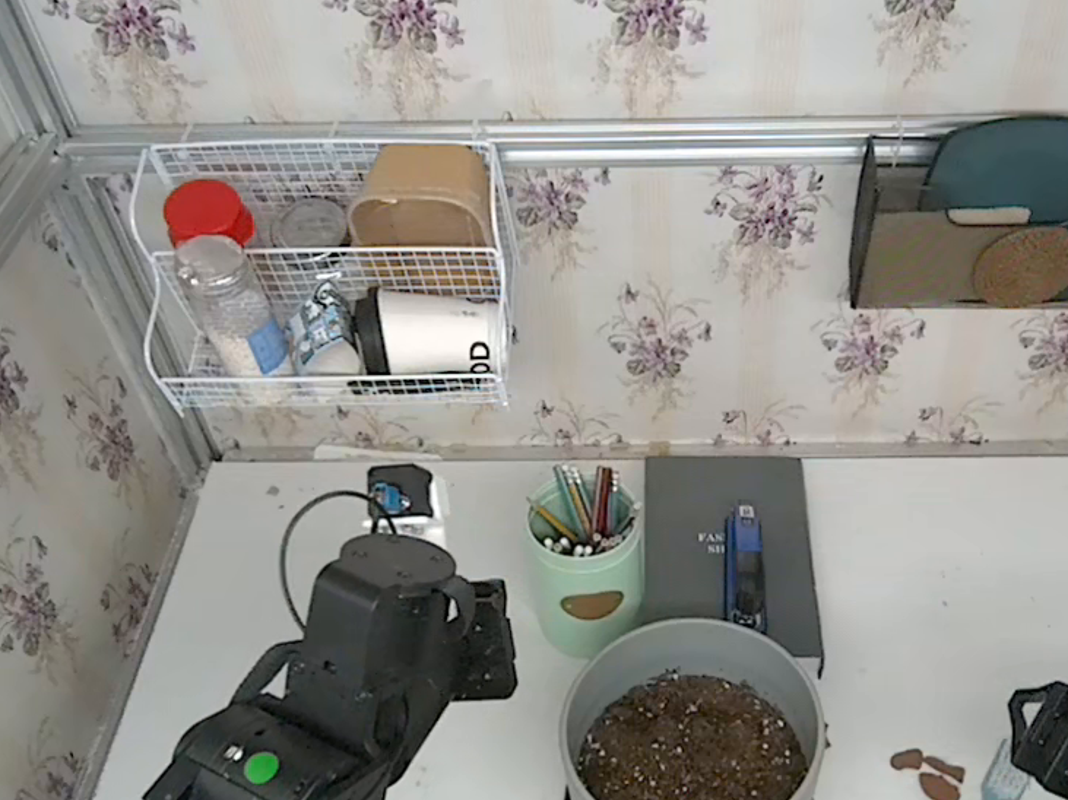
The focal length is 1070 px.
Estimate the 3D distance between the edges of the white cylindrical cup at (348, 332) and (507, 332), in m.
0.14
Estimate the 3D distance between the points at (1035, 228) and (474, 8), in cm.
52.5
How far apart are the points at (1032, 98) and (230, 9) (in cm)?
70.4
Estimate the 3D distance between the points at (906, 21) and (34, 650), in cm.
94.9
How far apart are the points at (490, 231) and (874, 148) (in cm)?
34.6
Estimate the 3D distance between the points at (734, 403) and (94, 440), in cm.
66.8
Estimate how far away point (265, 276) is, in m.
0.94
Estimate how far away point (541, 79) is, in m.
0.95
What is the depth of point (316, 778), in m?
0.47
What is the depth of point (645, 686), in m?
0.91
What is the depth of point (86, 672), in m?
1.03
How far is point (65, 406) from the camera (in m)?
1.01
